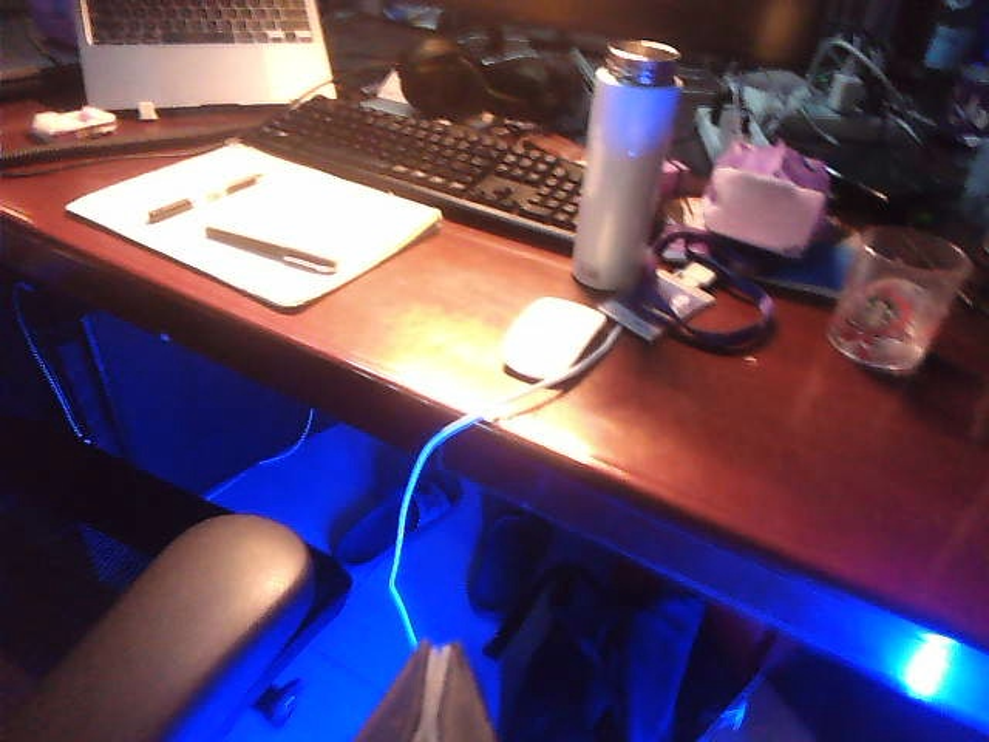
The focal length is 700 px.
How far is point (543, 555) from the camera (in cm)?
132.8
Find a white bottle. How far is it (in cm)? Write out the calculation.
Location: (637, 85)
Edge pixels: (610, 289), (643, 41)
Size in pixels = √((643 - 610)² + (289 - 41)²) = 250 px
Physical size ≈ 20.3 cm
Depth = focal length × physical size / size in pixels = 700 × 20.3 / 250 = 56.8 cm
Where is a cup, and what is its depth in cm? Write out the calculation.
Location: (904, 279)
Edge pixels: (874, 368), (923, 232)
Size in pixels = √((923 - 874)² + (368 - 232)²) = 145 px
Physical size ≈ 11.7 cm
Depth = focal length × physical size / size in pixels = 700 × 11.7 / 145 = 56.5 cm
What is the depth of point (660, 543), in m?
0.454
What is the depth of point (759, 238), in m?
0.670
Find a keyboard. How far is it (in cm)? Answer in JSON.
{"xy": [519, 189], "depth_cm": 74.8}
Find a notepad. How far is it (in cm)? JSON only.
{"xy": [297, 207], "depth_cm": 71.1}
